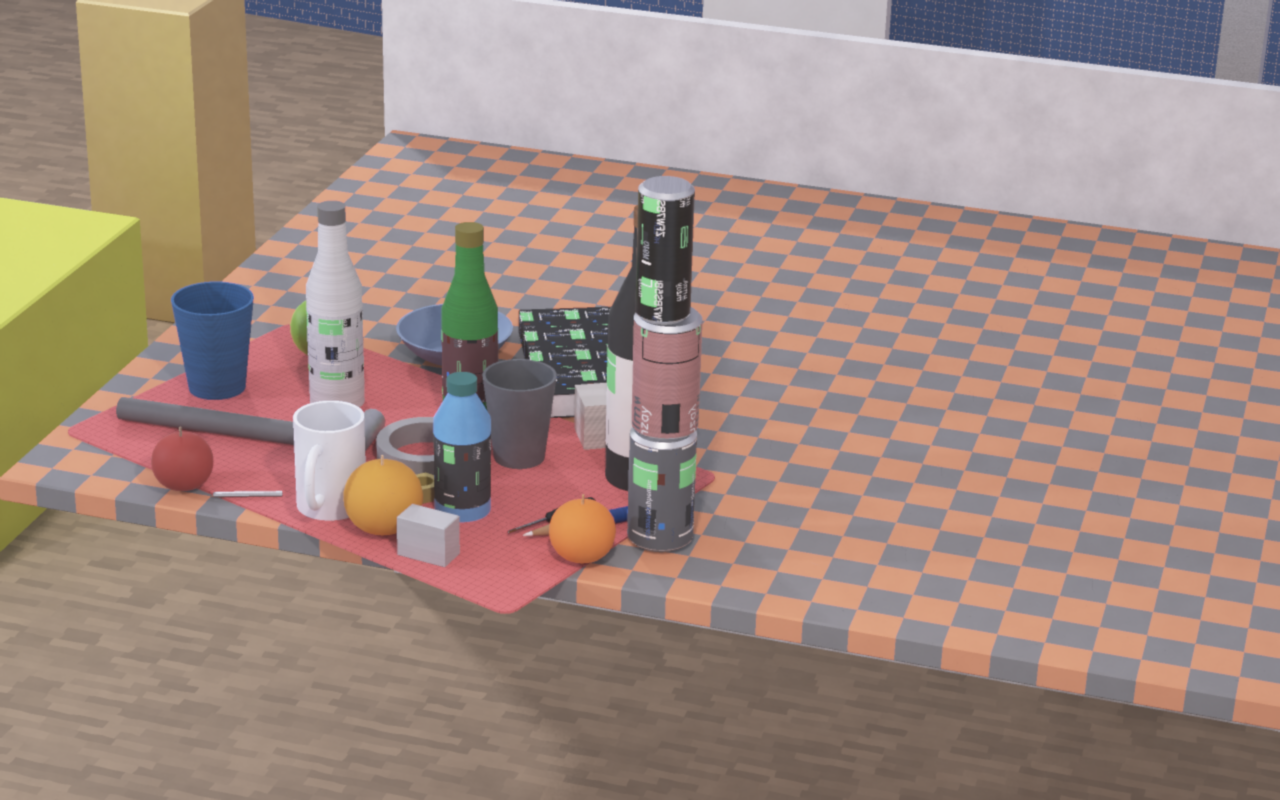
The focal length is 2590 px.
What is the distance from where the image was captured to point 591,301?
3102 millimetres

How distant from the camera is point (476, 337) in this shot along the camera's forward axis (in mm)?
2721

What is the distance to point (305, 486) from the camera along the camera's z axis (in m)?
2.547

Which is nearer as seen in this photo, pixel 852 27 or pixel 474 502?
pixel 474 502

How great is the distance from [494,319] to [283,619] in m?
1.202

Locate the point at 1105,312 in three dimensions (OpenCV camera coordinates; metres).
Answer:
(0.560, -0.105, 3.110)

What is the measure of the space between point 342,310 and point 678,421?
458mm

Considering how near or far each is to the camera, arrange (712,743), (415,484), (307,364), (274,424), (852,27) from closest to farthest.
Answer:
1. (415,484)
2. (274,424)
3. (307,364)
4. (712,743)
5. (852,27)

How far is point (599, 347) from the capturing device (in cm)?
291.5

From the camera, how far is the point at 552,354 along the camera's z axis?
2.896m

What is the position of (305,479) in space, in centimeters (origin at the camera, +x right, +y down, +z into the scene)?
(-32.9, 7.8, 254.5)

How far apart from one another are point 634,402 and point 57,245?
1.867 metres

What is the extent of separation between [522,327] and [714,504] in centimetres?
41.6

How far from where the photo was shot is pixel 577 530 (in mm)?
2503

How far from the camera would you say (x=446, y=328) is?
272.8cm

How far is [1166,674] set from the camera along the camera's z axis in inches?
94.00

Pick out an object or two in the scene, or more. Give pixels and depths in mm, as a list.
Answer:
- can (664, 250): 2422 mm
- cup (214, 337): 2792 mm

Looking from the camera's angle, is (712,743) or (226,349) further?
(712,743)
